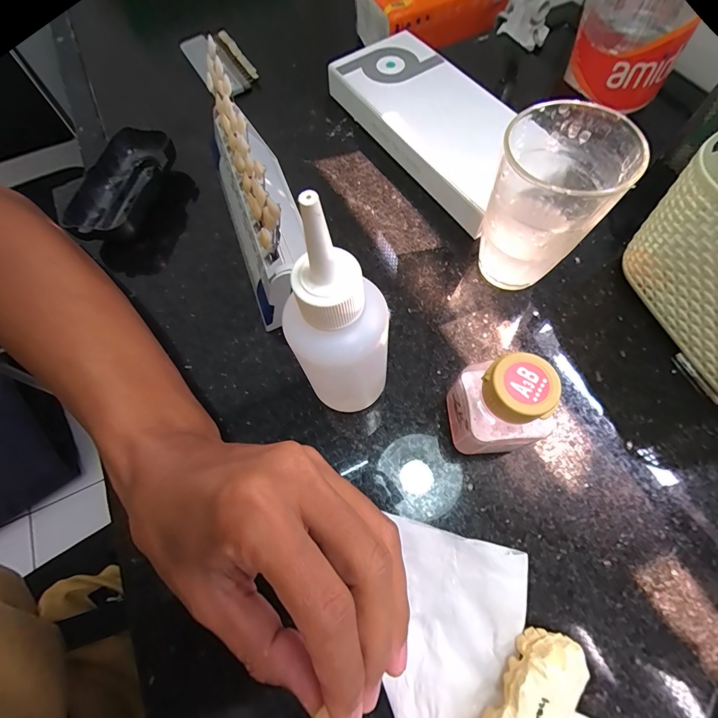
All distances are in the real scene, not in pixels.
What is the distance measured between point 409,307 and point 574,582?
7.22 inches

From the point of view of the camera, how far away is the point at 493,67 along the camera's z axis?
0.408 m

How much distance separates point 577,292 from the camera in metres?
0.252

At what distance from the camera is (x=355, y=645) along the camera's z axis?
0.115 m

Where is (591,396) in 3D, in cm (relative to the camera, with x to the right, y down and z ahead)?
(14.6, 2.4, 22.3)

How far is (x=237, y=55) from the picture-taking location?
19.45 inches

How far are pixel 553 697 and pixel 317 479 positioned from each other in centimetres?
13.2

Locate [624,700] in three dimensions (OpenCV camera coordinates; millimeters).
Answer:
(124, 160, 166)

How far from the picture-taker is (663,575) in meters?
0.184

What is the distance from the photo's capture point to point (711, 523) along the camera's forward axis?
19.3 centimetres

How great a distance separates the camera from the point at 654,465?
20.5cm

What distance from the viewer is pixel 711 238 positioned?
0.186 m

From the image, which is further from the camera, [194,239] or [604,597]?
[194,239]

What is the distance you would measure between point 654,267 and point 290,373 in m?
0.240

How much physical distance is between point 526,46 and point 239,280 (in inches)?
15.65

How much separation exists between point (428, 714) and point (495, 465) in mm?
120

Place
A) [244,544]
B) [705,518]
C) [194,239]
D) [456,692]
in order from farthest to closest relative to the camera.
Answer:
[194,239], [705,518], [456,692], [244,544]

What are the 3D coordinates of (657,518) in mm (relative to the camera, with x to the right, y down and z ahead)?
(163, 87, 194)

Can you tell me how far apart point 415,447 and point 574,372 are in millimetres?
115

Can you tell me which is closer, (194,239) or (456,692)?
(456,692)

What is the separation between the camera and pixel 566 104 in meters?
0.188

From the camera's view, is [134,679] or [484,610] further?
[134,679]

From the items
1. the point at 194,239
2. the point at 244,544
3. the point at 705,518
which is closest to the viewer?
the point at 244,544
